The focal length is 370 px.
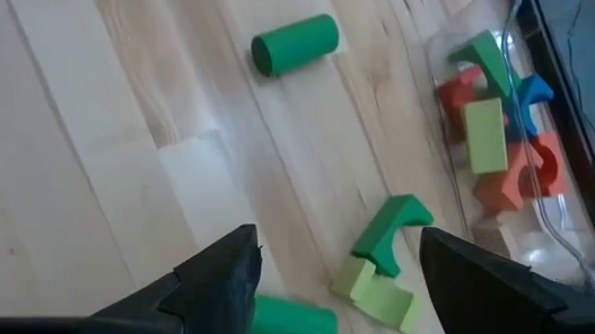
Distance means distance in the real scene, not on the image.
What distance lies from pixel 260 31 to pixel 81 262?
19.9 centimetres

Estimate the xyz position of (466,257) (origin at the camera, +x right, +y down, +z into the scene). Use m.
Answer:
(0.037, 0.020, 0.078)

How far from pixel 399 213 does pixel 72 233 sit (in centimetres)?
21.6

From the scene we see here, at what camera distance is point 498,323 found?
0.066 meters

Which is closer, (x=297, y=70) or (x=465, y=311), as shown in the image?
(x=465, y=311)

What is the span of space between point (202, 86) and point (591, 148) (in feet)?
1.364

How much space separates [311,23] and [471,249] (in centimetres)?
22.6

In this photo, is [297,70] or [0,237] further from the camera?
[297,70]

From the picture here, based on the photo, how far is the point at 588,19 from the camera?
1.313 ft

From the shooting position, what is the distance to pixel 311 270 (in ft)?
0.886

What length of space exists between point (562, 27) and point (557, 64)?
44 mm

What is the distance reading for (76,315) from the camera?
21.2 centimetres

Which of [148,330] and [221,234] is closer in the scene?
[148,330]

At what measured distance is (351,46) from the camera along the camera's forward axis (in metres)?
0.312

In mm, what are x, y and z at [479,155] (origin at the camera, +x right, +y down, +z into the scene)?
(155, -10, 308)

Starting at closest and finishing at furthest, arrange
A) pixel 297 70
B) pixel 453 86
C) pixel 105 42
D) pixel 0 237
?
pixel 0 237
pixel 105 42
pixel 297 70
pixel 453 86

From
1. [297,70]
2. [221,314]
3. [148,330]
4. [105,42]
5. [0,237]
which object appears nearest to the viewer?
[148,330]

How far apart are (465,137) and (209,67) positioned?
0.232 metres

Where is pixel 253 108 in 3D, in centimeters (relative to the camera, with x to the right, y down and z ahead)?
(-3.2, -4.2, 27.1)

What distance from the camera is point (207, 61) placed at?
263 millimetres

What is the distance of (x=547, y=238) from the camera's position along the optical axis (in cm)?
34.9

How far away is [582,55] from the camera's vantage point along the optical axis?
15.39 inches

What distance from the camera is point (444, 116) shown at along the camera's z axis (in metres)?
0.339
